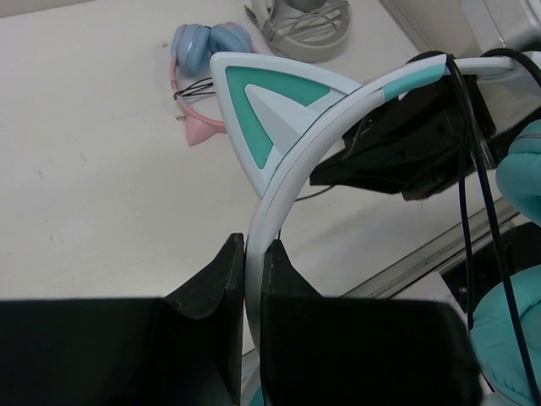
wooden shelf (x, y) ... Can't see any wooden shelf
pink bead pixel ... Not in view
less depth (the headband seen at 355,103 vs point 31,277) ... headband seen at 355,103
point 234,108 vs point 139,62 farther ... point 139,62
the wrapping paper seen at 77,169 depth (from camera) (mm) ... Wrapping paper not visible
